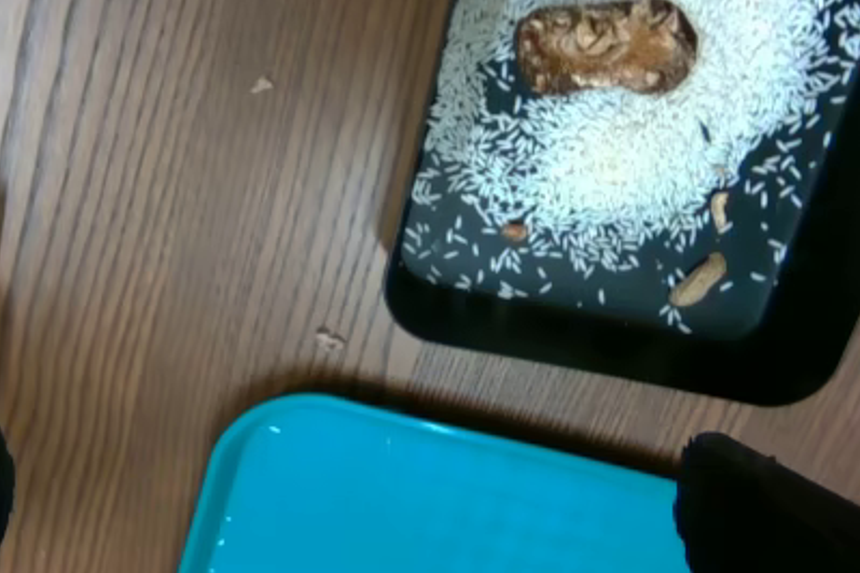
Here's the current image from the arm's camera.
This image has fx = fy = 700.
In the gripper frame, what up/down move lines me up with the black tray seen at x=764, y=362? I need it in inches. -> 4.8 inches down.
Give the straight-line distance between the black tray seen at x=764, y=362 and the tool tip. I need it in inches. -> Approximately 11.1 inches.
